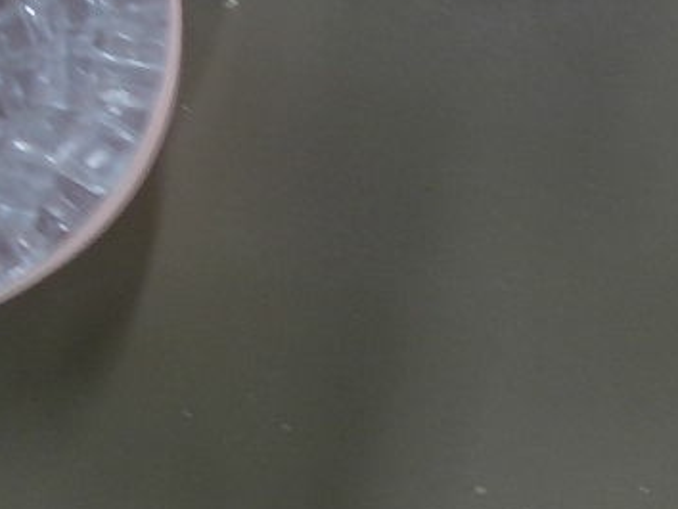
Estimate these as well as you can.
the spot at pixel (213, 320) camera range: 368 millimetres
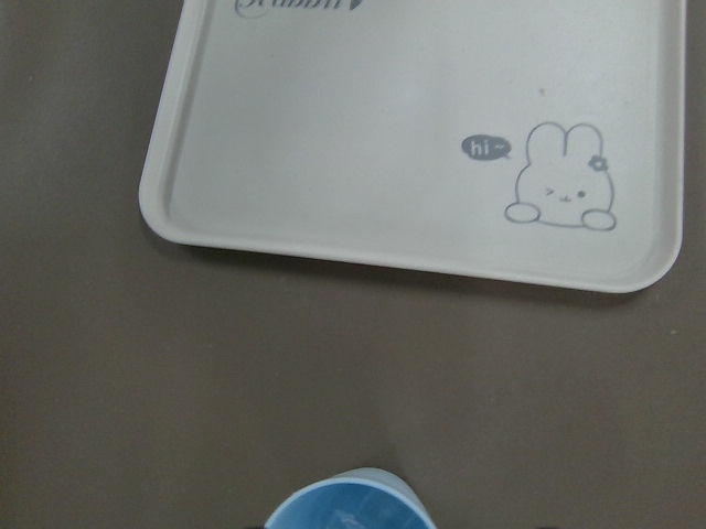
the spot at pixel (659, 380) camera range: 264 millimetres
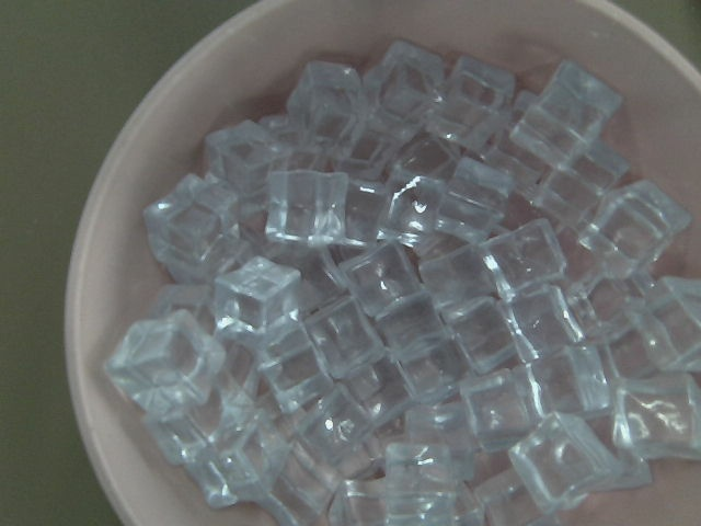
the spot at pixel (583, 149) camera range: 167 millimetres
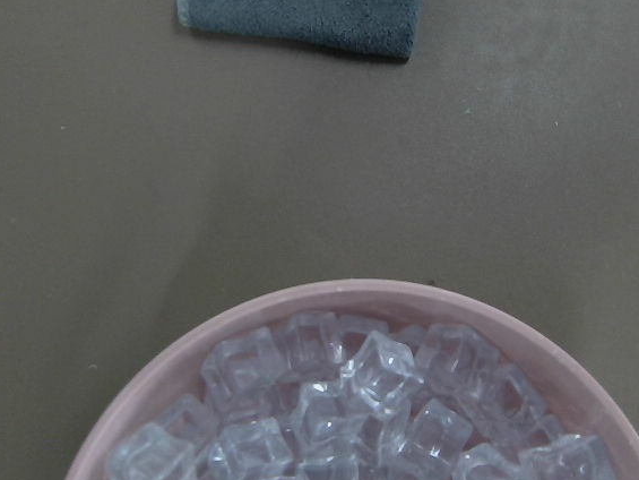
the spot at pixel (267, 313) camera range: 198 millimetres
